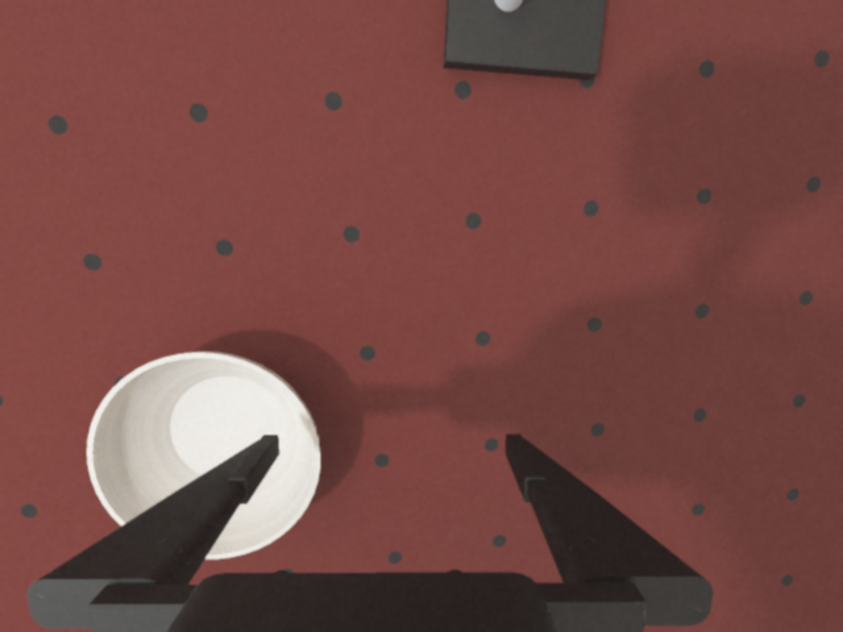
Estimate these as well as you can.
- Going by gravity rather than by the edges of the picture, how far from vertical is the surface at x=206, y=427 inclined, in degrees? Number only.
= 90
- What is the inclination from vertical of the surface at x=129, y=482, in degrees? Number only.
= 28
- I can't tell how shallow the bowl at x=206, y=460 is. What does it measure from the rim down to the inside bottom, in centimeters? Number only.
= 3
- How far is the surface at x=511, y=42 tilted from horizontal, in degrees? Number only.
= 0
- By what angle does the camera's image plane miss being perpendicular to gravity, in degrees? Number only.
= 12
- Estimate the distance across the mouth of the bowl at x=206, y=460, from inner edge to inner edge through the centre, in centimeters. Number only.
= 8
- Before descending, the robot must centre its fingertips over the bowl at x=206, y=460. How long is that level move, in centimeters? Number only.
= 7
